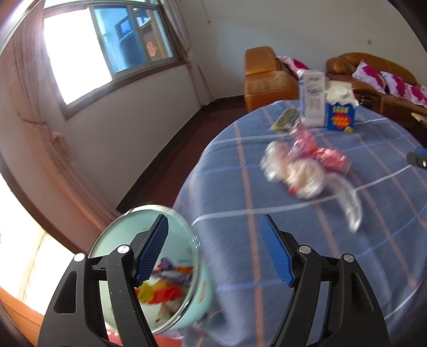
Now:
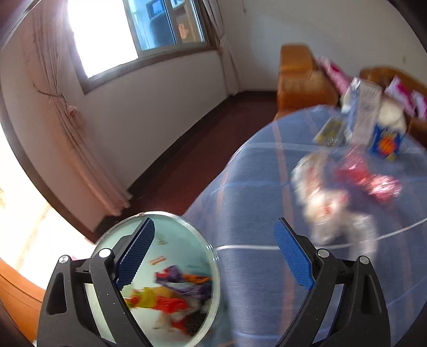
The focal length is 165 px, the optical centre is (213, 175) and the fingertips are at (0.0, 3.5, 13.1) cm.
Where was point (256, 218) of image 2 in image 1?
[220, 193]
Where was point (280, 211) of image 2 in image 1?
[240, 186]
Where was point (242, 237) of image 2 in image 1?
[210, 208]
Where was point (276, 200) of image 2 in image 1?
[236, 179]
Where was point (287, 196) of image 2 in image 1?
[245, 174]
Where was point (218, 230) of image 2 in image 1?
[192, 209]
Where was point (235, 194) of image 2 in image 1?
[203, 180]
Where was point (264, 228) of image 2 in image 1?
[228, 200]
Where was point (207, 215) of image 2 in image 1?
[186, 206]
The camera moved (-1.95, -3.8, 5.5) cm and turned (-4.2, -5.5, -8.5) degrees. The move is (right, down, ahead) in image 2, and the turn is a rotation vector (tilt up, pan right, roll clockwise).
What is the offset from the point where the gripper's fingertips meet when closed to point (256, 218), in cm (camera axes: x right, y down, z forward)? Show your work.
In image 1: (220, 193)
Lens distortion: small
Corrected for the turn = (220, 193) rotated by (4.2, 5.5, 8.5) degrees = (234, 183)
Parallax in y = 183 - 218 = -35 px
Pixels from centre = 183 - 175 = 8 px
Depth = (focal length * move down - pixels from centre * move ahead) / parallax = (165 * (-3.8) - 8 * 5.5) / (-35) = (-627 - 44) / (-35) = -671 / (-35) = 19.2 cm
Right of the camera ≈ 5.2 cm
Down from the camera ≈ 5.2 cm
Offset = (right, down, depth) - fingertips = (5.2, 5.2, 19.2) - (0.0, 3.5, 13.1) = (5.2, 1.7, 6.1) cm
Between the fingers? no
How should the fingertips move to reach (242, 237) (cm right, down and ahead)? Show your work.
In image 1: (210, 208)
Lens distortion: too large to triangulate
Depth ≈ 16.9 cm
Right of the camera ≈ 3.1 cm
Down from the camera ≈ 6.8 cm
Offset = (right, down, depth) - fingertips = (3.1, 6.8, 16.9) - (0.0, 3.5, 13.1) = (3.1, 3.3, 3.8) cm
Between the fingers? no
